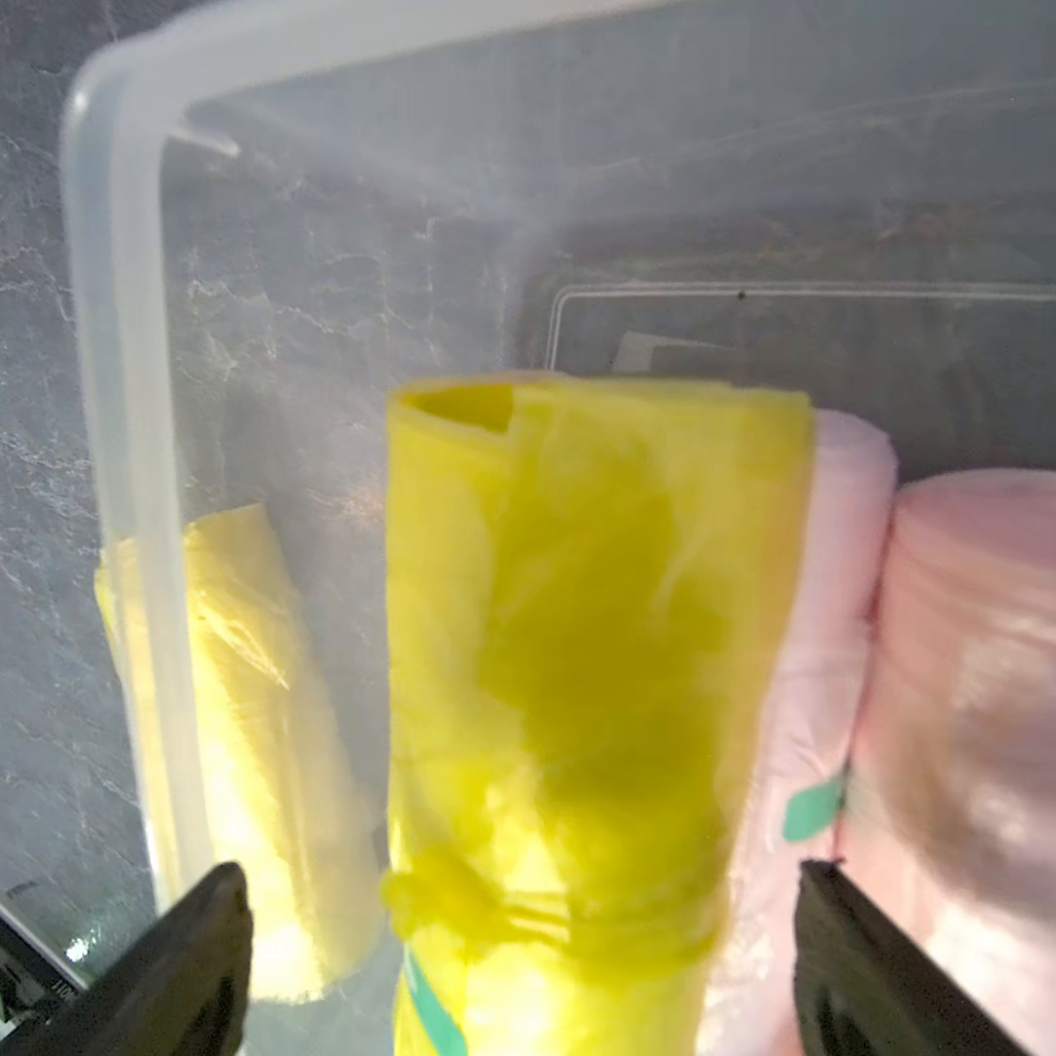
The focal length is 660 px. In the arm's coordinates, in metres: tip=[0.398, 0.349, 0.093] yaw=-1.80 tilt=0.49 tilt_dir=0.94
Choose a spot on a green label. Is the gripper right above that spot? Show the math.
Green label: pixel (443, 1030)
Spot straight below the gripper: (518, 908)
Gap right in the picture ~ -0.006 m
Gap up in the picture ~ -0.012 m
Picture right, in the arm's axes = (cos(yaw), sin(yaw)) = (cos(-1.80), sin(-1.80)) = (-0.227, -0.974)
Picture up, in the arm's axes = (-sin(yaw), cos(yaw)) = (0.974, -0.227)
Move = gap right * picture right + gap up * picture up = -0.006 * (-0.227, -0.974) + (-0.012) * (0.974, -0.227) = (-0.010, 0.009) m
New position = tip + move = (0.398, 0.349) + (-0.010, 0.009) = (0.388, 0.358) m
Distance to move = sqrt((-0.010)**2 + 0.009**2) = 0.013 m
Lined up (within 0.02 m)? 0.013 < 0.02, so yes
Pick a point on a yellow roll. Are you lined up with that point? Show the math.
Yellow roll: pixel (287, 810)
Spot straight below the gripper: (518, 908)
Gap right in the picture ~ -0.094 m
Gap up in the picture ~ -0.047 m (measured in the arm's xy plane; from this camera angle, the point appears above the landing spot)
Picture right, in the arm's axes = (cos(yaw), sin(yaw)) = (cos(-1.80), sin(-1.80)) = (-0.227, -0.974)
Picture up, in the arm's axes = (-sin(yaw), cos(yaw)) = (0.974, -0.227)
Move = gap right * picture right + gap up * picture up = -0.094 * (-0.227, -0.974) + (-0.047) * (0.974, -0.227) = (-0.024, 0.102) m
New position = tip + move = (0.398, 0.349) + (-0.024, 0.102) = (0.374, 0.451) m
Distance to move = sqrt((-0.024)**2 + 0.102**2) = 0.105 m
Lined up (within 0.02 m)? 0.105 >= 0.02, so no
